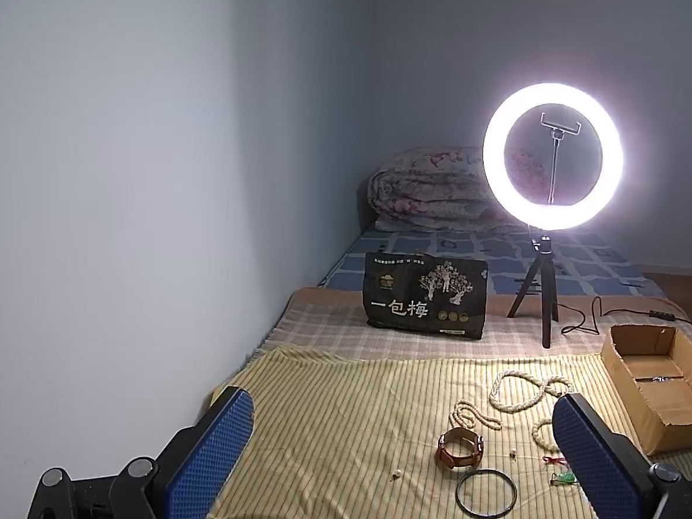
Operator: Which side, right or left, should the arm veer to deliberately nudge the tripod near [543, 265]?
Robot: right
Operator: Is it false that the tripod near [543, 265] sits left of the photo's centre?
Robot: yes
